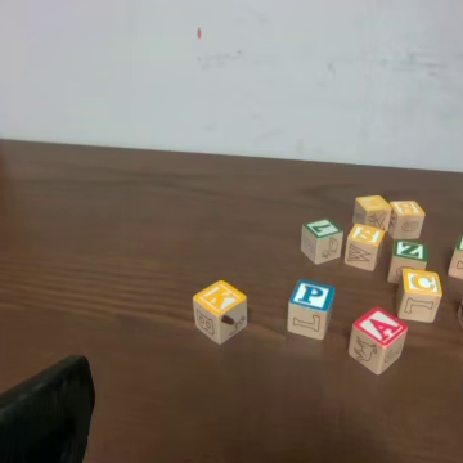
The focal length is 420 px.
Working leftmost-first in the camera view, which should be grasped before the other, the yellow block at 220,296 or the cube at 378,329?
the yellow block
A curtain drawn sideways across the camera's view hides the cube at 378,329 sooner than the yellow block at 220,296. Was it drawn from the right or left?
right
